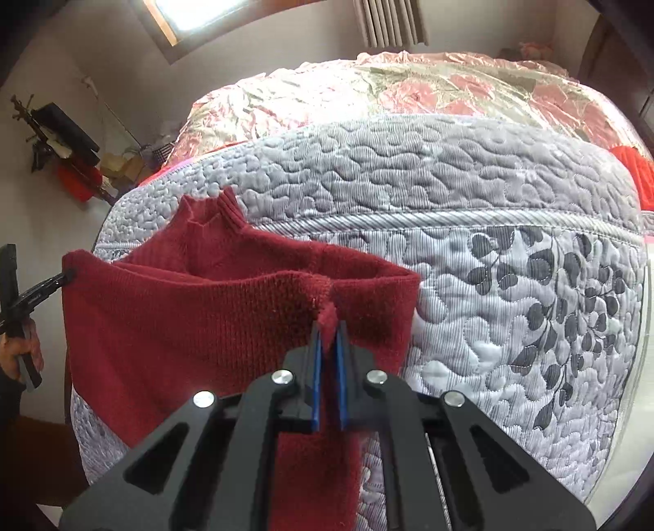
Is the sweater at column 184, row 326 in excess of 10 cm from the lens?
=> yes
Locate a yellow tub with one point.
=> I can't find the yellow tub in this picture.
